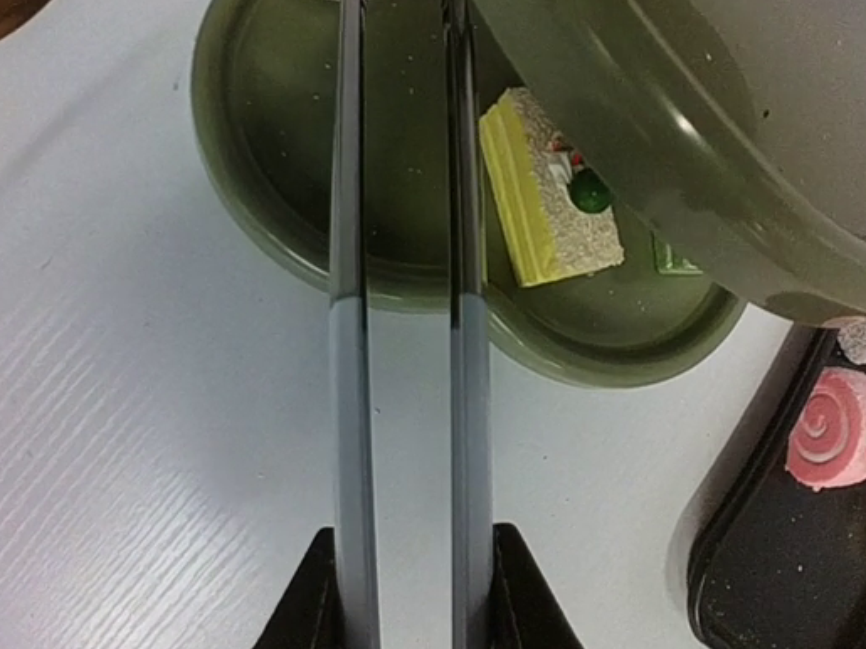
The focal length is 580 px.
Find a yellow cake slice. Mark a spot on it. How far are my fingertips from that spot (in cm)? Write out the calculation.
Where the fingertips would meet: pixel (418, 554), depth ≈ 9.3 cm
Yellow cake slice: pixel (549, 192), depth ≈ 18.2 cm
Ahead = object depth − fingertip depth = 18.2 − 9.3 = 8.9 cm
Right of the fingertips ≈ 4.1 cm
Down from the fingertips ≈ -7.4 cm
Total distance = √(ahead² + right² + down²) = √(8.9² + 4.1² + (-7.4)²) = 12.3 cm
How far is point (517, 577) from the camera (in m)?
0.069
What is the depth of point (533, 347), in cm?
19.9
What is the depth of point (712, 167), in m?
0.062
